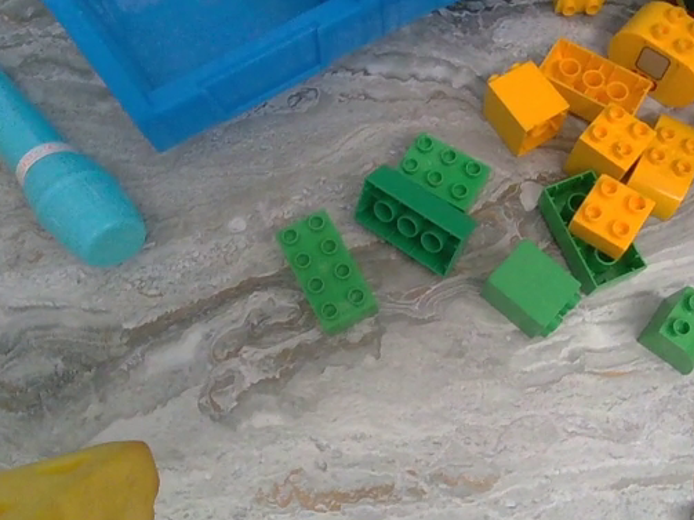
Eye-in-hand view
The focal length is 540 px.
> In a mirror-image copy of this picture, where would the teal tube seen at <79, 202> be relative to the orange lego seen at <523, 106>: right or left?
right
> Suppose the frame gets spun around a half turn. Would the teal tube seen at <79, 202> then be to the right or left of the orange lego seen at <523, 106>?
right
